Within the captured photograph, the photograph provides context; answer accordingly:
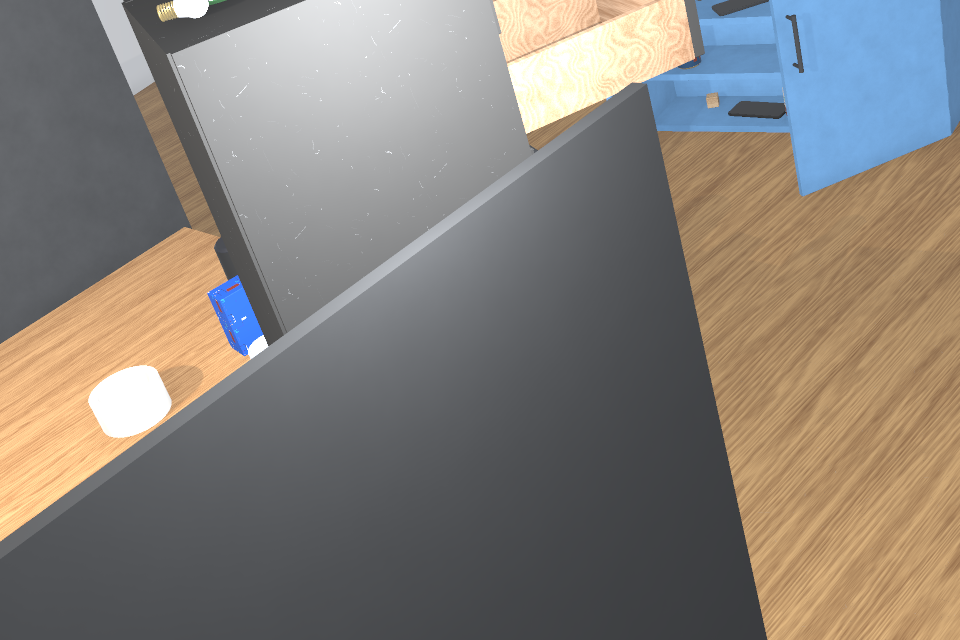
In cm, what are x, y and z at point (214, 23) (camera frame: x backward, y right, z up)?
(-123.0, -25.1, 28.0)

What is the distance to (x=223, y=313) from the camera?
185.2 cm

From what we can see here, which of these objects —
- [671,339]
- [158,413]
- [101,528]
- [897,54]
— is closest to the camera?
[101,528]

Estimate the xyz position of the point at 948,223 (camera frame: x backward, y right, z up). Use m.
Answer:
(-2.833, 1.020, 0.210)

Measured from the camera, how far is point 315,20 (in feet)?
4.01

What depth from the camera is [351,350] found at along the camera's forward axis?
1151 mm

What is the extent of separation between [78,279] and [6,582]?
1317mm

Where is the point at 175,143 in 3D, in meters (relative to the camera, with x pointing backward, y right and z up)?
(-4.564, -1.068, 0.619)

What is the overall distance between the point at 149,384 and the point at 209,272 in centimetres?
39.5

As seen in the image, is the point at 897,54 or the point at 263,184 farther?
the point at 897,54

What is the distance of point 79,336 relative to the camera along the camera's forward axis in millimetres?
2080

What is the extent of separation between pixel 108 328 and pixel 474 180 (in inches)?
37.08

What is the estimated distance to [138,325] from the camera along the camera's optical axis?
2057 mm

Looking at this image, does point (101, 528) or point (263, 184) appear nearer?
point (101, 528)

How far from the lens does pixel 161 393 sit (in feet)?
5.91

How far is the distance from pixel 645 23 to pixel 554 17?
208 millimetres

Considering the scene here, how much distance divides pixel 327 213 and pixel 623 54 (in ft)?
1.20

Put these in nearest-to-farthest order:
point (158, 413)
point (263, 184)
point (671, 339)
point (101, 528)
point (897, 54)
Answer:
point (101, 528)
point (263, 184)
point (671, 339)
point (158, 413)
point (897, 54)

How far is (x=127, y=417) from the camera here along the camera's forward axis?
1.77m

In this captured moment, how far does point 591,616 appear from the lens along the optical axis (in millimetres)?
1488

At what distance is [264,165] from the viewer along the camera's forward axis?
4.131ft

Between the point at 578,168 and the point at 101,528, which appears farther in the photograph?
the point at 578,168

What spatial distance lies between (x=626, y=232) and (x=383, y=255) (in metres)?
0.26
